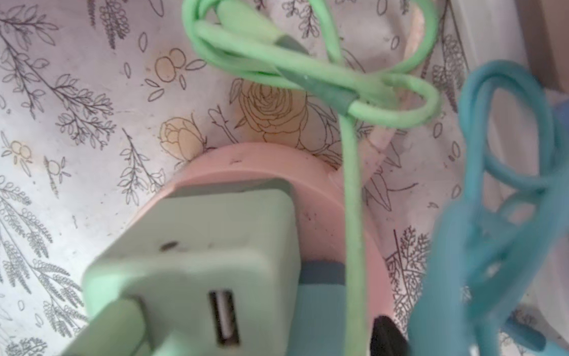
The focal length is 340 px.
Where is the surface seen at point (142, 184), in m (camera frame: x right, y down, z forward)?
(-0.058, 0.002, 0.145)

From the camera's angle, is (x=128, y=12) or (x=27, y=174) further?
(x=27, y=174)

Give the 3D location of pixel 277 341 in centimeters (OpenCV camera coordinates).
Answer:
(-0.1, 3.1, 7.2)

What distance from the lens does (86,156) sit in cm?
14.4

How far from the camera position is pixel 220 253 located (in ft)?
0.225

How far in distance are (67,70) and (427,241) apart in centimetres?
15.6

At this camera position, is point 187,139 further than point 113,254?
Yes

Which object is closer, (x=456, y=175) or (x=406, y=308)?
(x=456, y=175)

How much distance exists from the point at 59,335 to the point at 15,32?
5.20 inches

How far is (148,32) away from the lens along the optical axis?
124 millimetres

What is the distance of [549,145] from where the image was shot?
89 millimetres

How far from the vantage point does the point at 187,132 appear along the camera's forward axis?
0.445 feet

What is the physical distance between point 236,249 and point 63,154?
0.373 ft

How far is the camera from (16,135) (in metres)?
0.144

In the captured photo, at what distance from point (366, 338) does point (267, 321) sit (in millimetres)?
19

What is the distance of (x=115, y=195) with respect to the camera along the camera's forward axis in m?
0.148

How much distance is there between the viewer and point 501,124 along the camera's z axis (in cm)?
9.8

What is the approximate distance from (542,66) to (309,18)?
72 millimetres

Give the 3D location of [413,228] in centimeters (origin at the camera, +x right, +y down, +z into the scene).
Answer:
(5.3, 1.9, 13.9)

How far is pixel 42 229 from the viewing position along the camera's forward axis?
0.519 ft

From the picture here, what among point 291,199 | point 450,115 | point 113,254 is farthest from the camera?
point 450,115

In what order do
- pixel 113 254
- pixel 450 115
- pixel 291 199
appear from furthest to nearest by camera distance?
pixel 450 115
pixel 291 199
pixel 113 254

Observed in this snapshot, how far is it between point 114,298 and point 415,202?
108 millimetres
